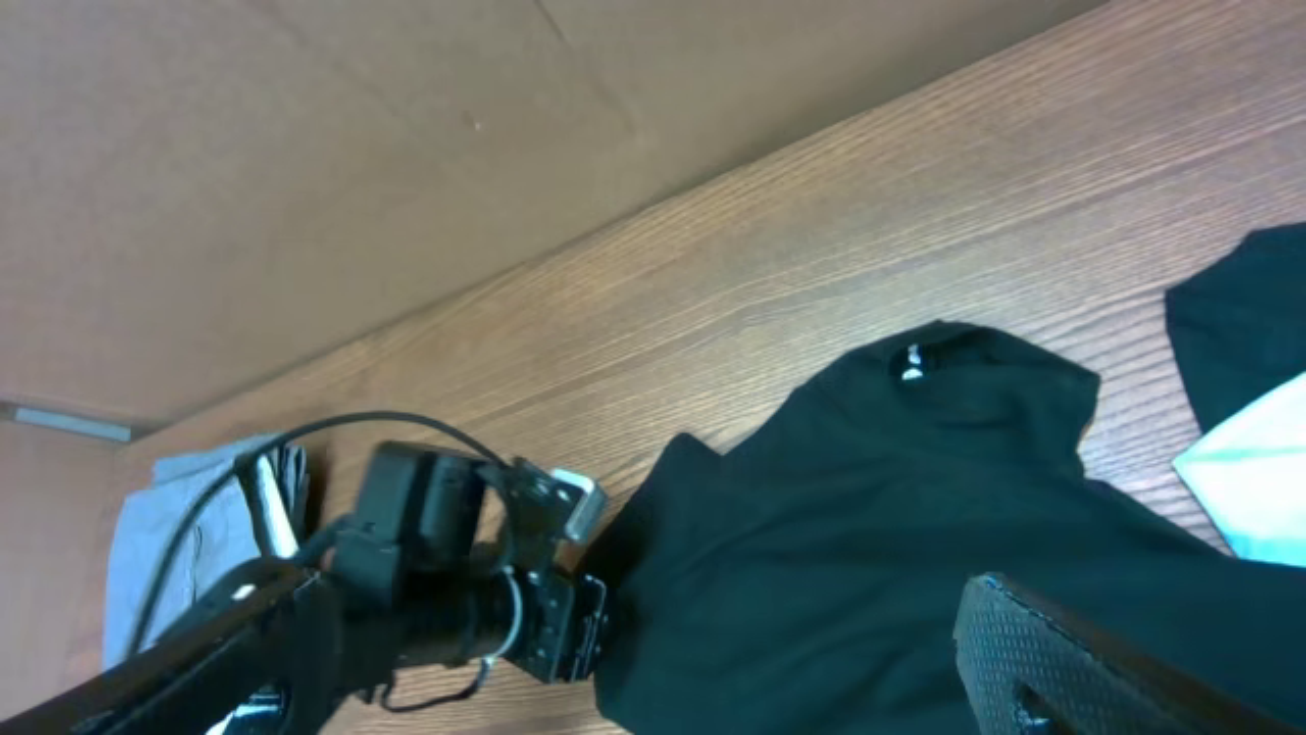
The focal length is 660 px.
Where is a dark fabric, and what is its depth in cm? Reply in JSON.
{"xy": [1235, 309], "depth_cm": 42.0}
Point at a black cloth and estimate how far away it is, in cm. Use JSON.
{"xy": [786, 554], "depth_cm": 49.4}
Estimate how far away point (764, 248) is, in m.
0.604
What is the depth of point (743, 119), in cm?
59.4
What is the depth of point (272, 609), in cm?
7.9
